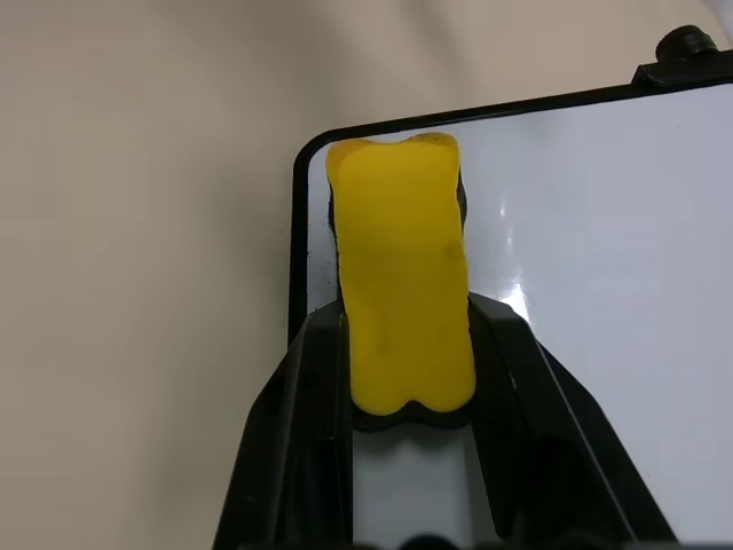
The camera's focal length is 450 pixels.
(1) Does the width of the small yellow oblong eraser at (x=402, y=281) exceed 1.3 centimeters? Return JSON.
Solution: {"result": true}
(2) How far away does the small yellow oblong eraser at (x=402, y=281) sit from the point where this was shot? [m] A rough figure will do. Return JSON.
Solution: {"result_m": 0.09}
